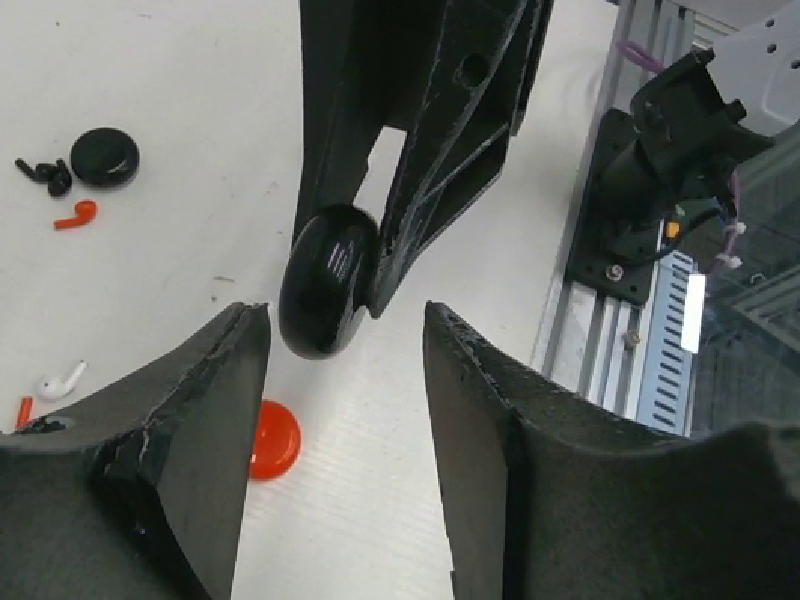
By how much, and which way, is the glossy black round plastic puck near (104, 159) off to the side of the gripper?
The side-to-side move that centers the gripper on the glossy black round plastic puck near (104, 159) is 17.8 centimetres left.

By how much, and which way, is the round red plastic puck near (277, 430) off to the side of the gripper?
The side-to-side move that centers the gripper on the round red plastic puck near (277, 430) is 4.1 centimetres left.

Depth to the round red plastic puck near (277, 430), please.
From where the picture was taken, the round red plastic puck near (277, 430) is about 37.4 centimetres away.

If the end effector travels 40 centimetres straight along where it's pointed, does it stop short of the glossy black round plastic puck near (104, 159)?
No.

